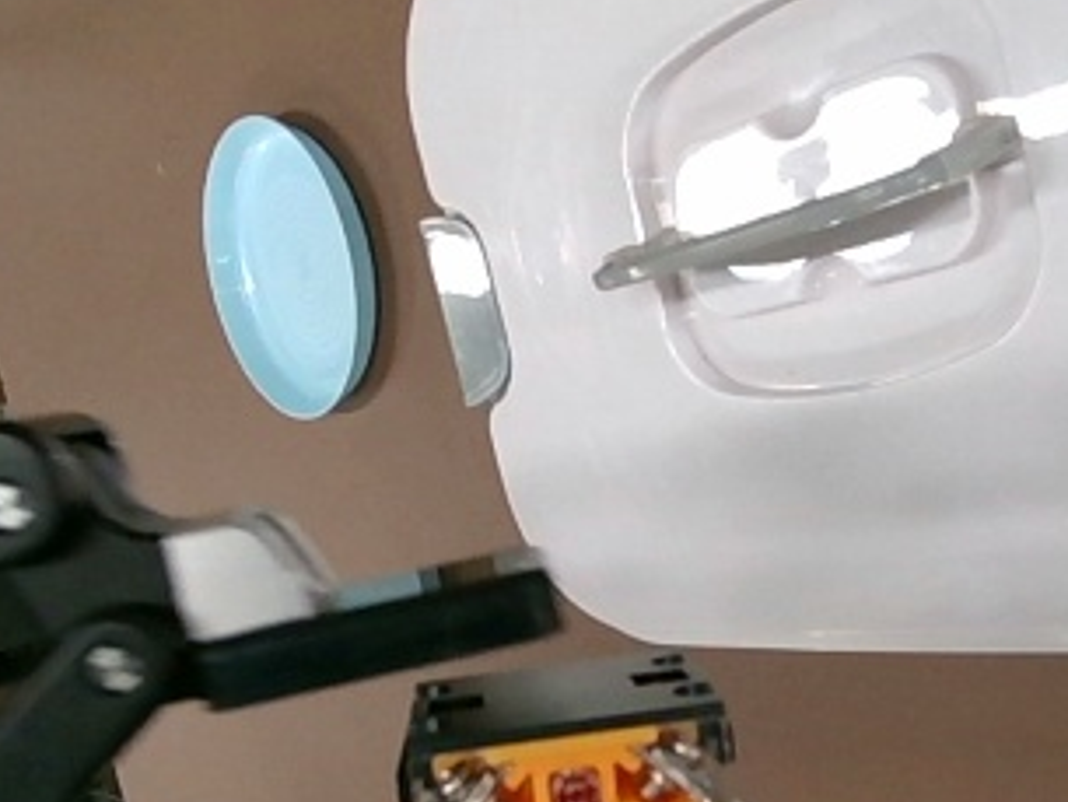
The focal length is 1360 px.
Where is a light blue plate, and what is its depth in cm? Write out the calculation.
Location: (288, 239)
Edge pixels: (269, 121), (314, 415)
Size in the image = sqrt((314 - 269)^2 + (415 - 121)^2) = 297 px
Physical size: about 18.1 cm
Depth = focal length * physical size / size in the image = 1360 * 18.1 / 297 = 82.9 cm
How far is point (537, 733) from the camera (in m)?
0.119
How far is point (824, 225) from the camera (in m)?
0.329
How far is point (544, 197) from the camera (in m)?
0.414
